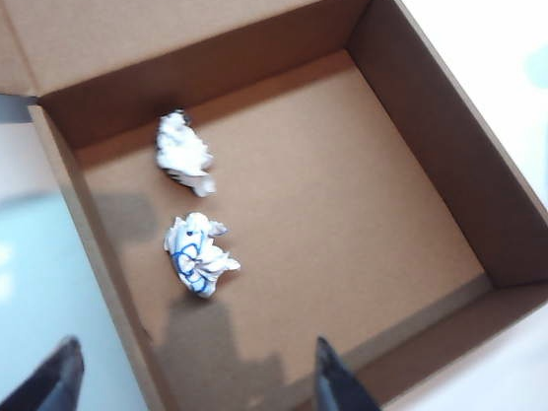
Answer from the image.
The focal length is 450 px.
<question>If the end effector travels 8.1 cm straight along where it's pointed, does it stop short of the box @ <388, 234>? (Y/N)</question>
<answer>Y.</answer>
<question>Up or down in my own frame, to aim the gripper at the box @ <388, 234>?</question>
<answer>Down.</answer>
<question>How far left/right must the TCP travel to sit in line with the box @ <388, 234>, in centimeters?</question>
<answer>Right: 9.9 cm.</answer>
